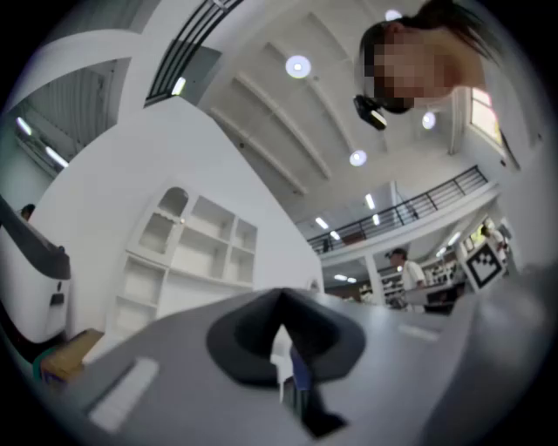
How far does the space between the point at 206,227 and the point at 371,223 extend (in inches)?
214.75

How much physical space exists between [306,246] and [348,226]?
329.6cm

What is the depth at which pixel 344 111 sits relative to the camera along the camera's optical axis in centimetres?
353.5

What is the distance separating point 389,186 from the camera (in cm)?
496.8

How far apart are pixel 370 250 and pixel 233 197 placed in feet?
14.175

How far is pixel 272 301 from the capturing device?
0.354 ft

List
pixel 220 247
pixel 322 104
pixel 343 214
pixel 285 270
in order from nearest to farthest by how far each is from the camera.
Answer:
pixel 220 247
pixel 285 270
pixel 322 104
pixel 343 214

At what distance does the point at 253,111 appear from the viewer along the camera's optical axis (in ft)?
12.152

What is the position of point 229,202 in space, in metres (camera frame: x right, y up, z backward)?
(-0.602, 0.250, -1.497)

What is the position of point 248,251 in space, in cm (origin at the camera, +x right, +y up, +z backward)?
(-29.5, -25.7, -117.0)

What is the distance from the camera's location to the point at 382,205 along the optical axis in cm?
577.4

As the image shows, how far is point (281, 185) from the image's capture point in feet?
20.164

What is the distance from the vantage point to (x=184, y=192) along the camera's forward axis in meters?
0.884

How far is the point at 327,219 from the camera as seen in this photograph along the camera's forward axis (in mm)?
6519

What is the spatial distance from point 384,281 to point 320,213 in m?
3.980

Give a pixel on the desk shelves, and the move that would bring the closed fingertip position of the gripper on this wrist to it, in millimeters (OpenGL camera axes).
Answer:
(192, 253), offset (-755, -207, -870)

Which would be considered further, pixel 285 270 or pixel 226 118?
pixel 226 118

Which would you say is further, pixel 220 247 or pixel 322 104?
pixel 322 104
